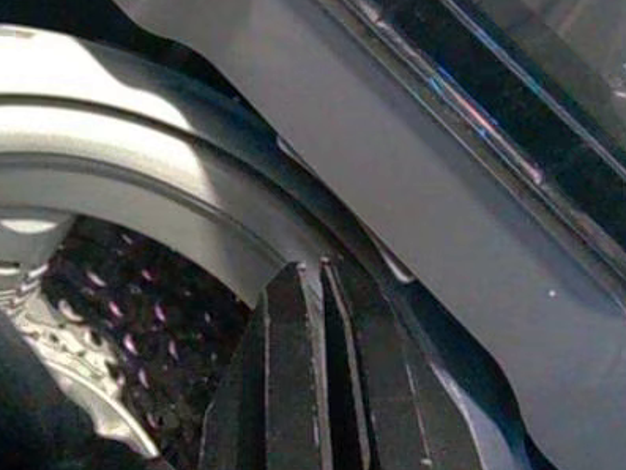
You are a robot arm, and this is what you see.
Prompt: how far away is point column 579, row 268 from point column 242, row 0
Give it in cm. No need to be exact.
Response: about 18 cm

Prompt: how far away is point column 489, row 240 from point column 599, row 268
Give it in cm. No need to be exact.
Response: about 4 cm

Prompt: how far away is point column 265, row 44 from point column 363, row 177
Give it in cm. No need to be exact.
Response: about 7 cm

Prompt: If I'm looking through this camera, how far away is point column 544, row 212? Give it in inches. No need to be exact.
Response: about 10 in

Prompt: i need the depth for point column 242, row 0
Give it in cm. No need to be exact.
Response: about 27 cm

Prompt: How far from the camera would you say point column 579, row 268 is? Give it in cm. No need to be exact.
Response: about 26 cm

